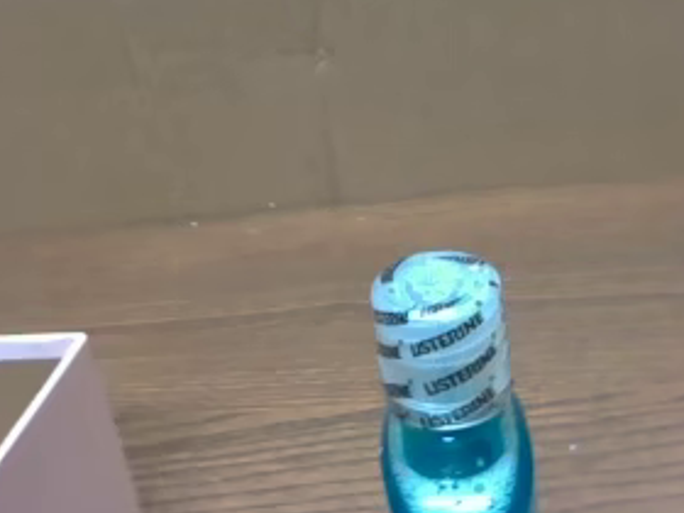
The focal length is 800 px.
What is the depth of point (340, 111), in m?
0.622
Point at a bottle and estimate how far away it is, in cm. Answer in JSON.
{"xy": [455, 431], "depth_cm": 18.2}
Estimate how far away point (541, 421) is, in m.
0.386
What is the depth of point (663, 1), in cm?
56.4
